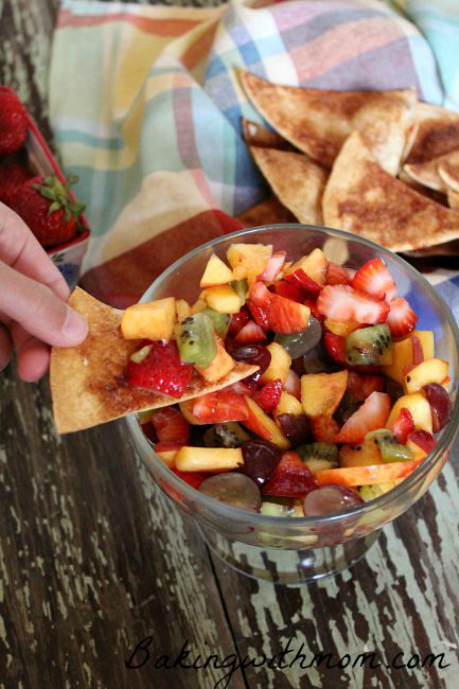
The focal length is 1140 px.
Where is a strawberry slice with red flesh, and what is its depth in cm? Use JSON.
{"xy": [351, 305], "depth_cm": 47.5}
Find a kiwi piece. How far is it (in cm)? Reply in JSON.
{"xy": [196, 340], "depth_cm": 44.5}
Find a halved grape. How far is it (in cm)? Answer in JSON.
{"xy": [233, 491], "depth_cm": 43.4}
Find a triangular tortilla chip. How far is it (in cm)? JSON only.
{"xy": [105, 372], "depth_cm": 45.2}
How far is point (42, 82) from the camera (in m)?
0.687
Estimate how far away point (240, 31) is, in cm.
63.1
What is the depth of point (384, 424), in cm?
45.4
